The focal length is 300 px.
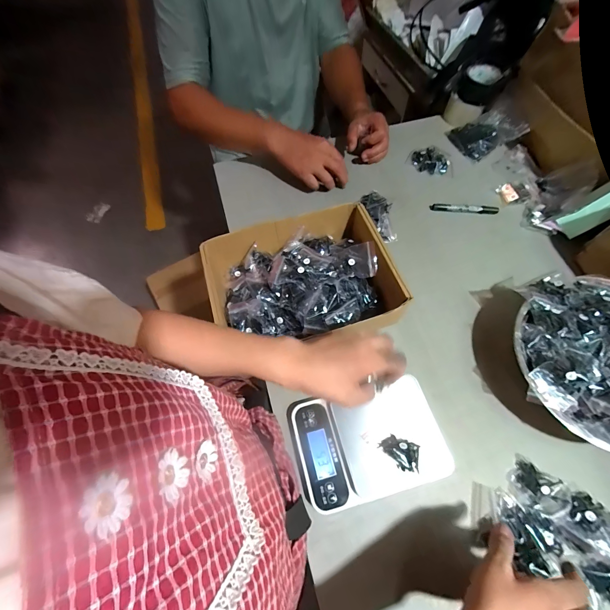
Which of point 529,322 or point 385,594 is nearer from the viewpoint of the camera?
point 385,594

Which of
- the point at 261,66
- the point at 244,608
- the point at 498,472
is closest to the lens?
the point at 244,608

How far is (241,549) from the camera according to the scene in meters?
0.212

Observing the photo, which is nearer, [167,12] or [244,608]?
[244,608]

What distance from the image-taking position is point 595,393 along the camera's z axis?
381mm

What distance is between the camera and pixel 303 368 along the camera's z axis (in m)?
0.328

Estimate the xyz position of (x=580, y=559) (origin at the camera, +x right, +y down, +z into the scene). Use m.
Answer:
(0.346, 0.319, 0.371)

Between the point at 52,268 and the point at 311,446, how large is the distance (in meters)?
0.371

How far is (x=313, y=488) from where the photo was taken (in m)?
0.402

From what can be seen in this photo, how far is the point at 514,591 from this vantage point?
10.84 inches

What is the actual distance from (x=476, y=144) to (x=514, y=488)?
689 millimetres

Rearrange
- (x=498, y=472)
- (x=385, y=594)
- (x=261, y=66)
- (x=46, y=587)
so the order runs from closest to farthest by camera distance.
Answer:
1. (x=46, y=587)
2. (x=385, y=594)
3. (x=498, y=472)
4. (x=261, y=66)

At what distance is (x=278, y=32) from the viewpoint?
730 millimetres

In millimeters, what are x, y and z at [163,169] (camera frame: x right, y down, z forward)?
(-753, -724, 1580)

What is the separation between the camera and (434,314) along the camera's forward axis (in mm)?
531

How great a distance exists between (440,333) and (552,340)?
0.490 feet

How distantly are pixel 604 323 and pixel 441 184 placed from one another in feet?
1.342

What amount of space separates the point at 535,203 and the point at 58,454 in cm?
82.5

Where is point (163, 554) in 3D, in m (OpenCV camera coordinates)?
(-0.080, 0.141, 0.168)

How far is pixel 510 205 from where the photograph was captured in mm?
632

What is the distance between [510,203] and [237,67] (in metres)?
0.710

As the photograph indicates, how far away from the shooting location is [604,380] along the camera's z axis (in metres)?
0.380
